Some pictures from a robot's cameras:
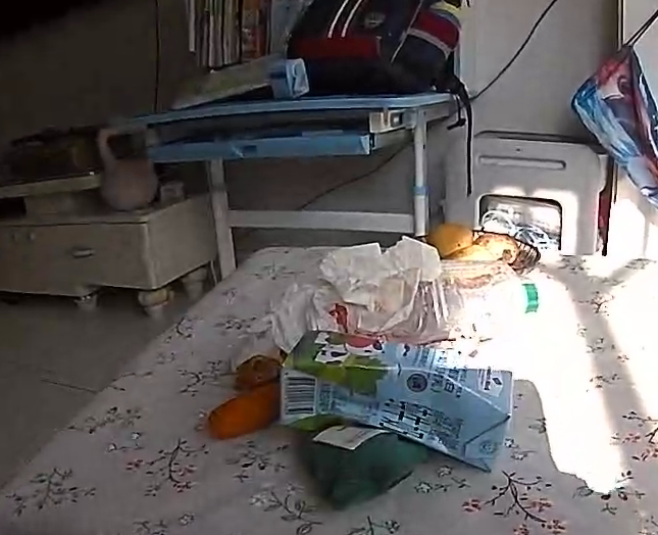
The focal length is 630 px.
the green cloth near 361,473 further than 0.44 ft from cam yes
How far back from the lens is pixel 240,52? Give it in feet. ~5.4 ft
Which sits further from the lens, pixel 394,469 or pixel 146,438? pixel 146,438
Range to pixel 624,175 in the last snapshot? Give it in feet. ~4.1 ft
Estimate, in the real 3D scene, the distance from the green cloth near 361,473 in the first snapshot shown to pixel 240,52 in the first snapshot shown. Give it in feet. ~5.1 ft
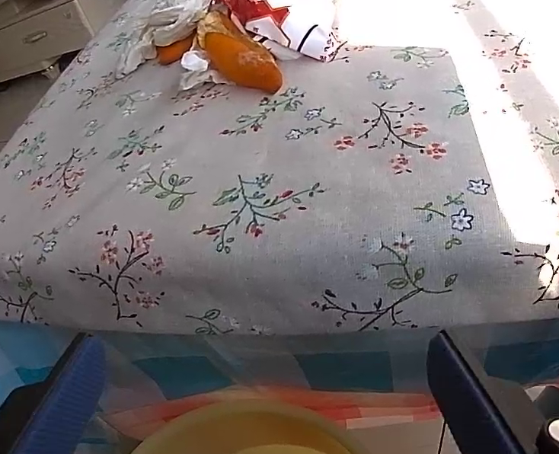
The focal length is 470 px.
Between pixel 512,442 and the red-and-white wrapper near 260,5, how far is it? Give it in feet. ~0.9 ft
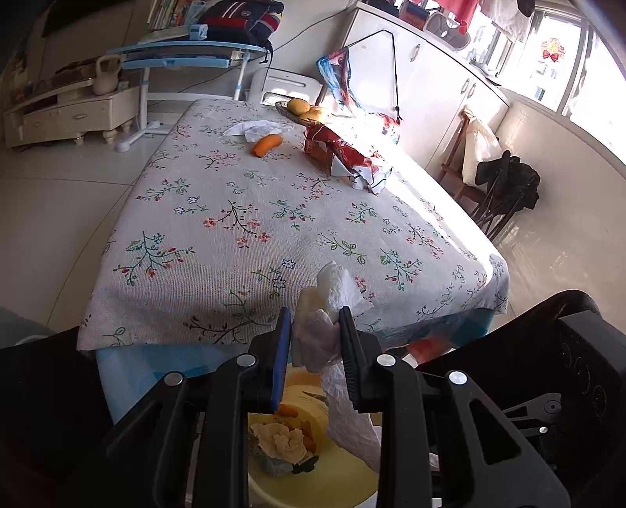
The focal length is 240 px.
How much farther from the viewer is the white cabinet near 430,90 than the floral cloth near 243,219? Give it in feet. ~2.7 ft
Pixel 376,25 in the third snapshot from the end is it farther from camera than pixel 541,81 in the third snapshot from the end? no
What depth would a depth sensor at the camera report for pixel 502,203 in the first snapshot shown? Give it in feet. ~4.6 ft
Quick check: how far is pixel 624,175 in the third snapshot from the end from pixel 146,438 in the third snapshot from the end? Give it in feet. ~3.9 ft
